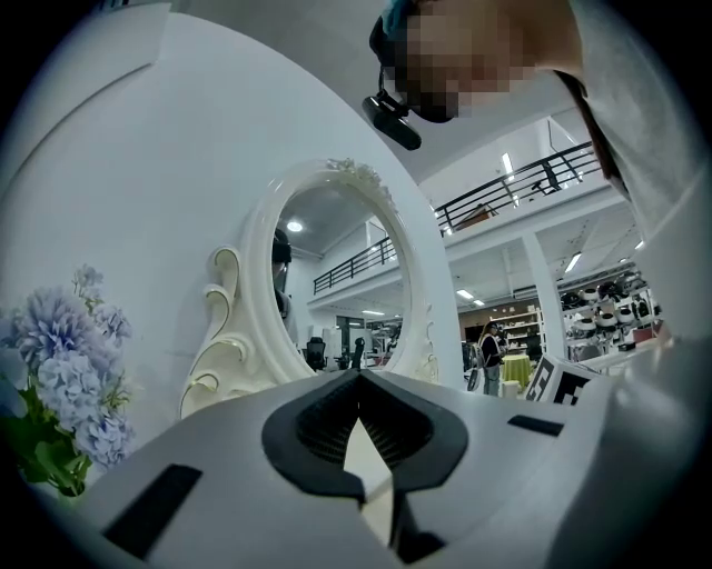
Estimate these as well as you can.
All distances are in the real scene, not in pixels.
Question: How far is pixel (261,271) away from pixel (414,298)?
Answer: 46.1 centimetres

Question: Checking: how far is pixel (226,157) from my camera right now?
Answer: 24.1 centimetres

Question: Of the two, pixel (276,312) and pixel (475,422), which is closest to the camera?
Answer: pixel (475,422)

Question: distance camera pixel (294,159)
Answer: 34.6 centimetres

